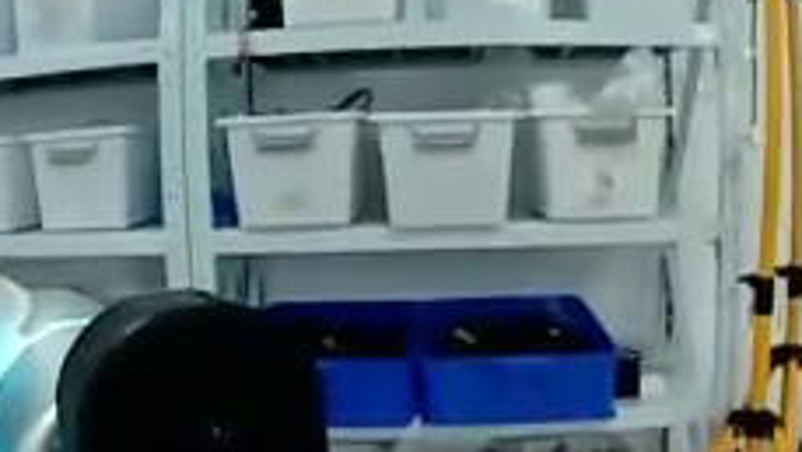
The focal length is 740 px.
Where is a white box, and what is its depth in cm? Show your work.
Pixel: (443, 162)
Edges: (383, 168), (509, 168)
Size in the image = 509 - 383 = 126 px
Physical size ~ 24.8 cm
Distance = focal length * physical size / size in the image = 740 * 24.8 / 126 = 145.7 cm
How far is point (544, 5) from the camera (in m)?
1.532
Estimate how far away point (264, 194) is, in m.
1.470
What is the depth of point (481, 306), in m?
2.046
